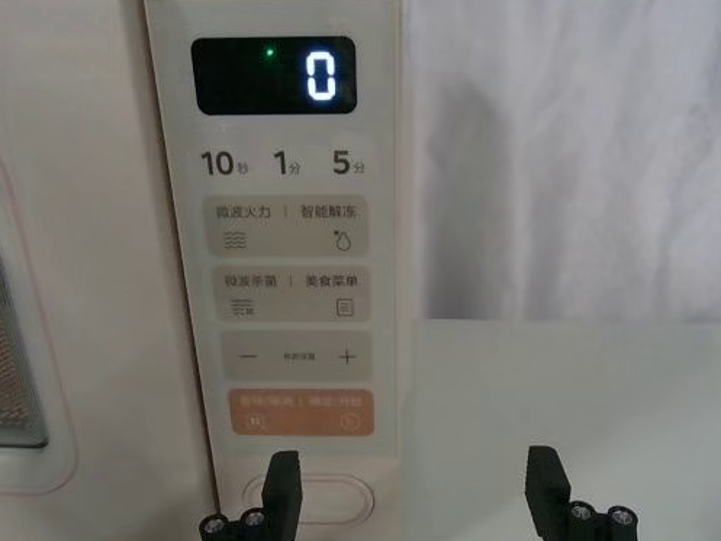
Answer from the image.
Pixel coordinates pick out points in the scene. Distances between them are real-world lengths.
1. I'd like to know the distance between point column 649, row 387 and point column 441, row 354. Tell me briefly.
About 15.1 centimeters.
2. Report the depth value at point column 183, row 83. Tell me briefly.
Close to 18.8 centimeters.
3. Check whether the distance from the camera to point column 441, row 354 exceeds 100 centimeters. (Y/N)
N
